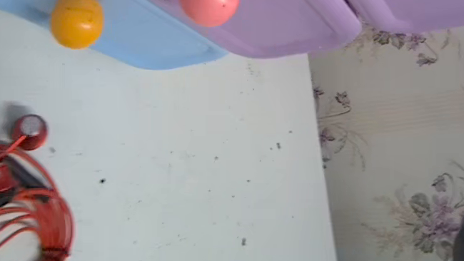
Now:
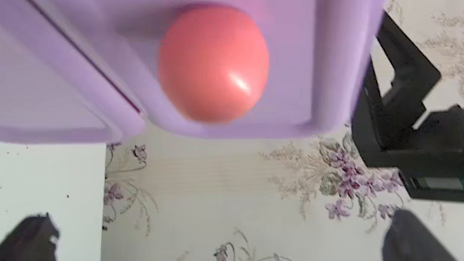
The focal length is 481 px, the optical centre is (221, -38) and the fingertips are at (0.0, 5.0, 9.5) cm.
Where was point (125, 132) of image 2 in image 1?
[346, 35]
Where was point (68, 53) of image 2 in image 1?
out of view
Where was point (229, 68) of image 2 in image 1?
out of view
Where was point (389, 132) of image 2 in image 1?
out of view
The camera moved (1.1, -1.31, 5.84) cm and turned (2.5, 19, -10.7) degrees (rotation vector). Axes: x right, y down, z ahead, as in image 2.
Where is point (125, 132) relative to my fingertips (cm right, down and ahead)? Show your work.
In image 1: (346, 35)
Lens distortion: small, but non-square pixels can throw off triangulation
Estimated depth ≈ 16.4 cm
Right of the camera ≈ -3.3 cm
Down from the camera ≈ 5.4 cm
Offset = (right, down, depth) - fingertips = (-3.3, 5.4, 16.4) - (0.0, 5.0, 9.5) = (-3.3, 0.4, 6.9) cm
Between the fingers? no
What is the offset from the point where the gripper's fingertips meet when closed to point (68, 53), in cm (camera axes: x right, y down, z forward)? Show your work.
In image 1: out of view, so can't triangulate
Estimated depth ≈ 11.9 cm
Right of the camera ≈ -3.8 cm
Down from the camera ≈ 2.1 cm
Offset = (right, down, depth) - fingertips = (-3.8, 2.1, 11.9) - (0.0, 5.0, 9.5) = (-3.8, -2.9, 2.4) cm
Between the fingers? no
